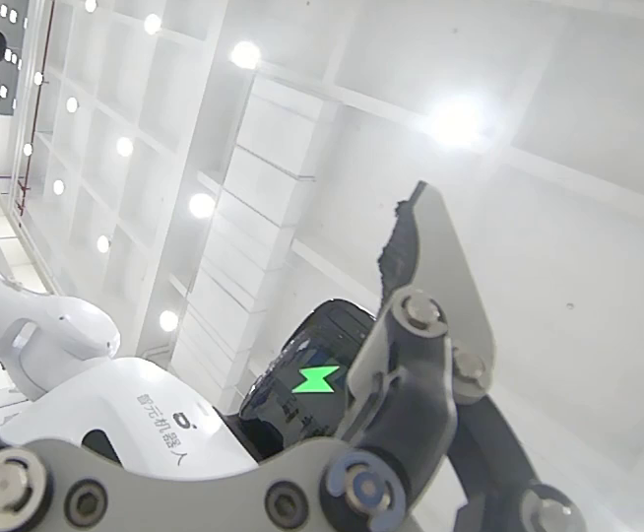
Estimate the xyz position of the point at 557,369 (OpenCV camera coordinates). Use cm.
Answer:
(177.5, 76.9, 436.4)

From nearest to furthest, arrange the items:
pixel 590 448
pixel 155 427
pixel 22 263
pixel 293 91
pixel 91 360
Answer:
pixel 155 427 < pixel 91 360 < pixel 590 448 < pixel 293 91 < pixel 22 263

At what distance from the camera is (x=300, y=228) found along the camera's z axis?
5777 mm

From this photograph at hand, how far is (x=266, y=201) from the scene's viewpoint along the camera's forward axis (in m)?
5.746

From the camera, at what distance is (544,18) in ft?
13.496

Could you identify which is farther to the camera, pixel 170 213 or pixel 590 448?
pixel 170 213

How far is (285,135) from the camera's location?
214.60 inches

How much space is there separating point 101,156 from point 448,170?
5425 millimetres

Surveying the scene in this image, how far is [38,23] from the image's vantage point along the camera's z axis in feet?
23.224

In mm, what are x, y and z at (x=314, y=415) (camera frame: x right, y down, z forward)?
(-12, 174, 610)

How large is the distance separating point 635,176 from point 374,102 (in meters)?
2.176

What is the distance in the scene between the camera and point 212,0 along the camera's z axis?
570.2 centimetres

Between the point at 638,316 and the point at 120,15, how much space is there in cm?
723.0

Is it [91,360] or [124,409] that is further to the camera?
[91,360]

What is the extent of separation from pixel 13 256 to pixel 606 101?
327.13 inches

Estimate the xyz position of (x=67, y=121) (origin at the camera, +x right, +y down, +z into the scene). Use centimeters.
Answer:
(-451.2, -253.4, 752.5)

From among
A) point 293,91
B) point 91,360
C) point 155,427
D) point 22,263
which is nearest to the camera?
point 155,427

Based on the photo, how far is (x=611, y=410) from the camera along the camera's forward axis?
4090 mm

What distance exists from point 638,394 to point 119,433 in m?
4.297

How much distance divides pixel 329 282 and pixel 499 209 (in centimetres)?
192.0

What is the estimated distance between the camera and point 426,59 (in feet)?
15.148

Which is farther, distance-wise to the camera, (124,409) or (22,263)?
(22,263)

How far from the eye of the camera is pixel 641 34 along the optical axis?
3.867 metres
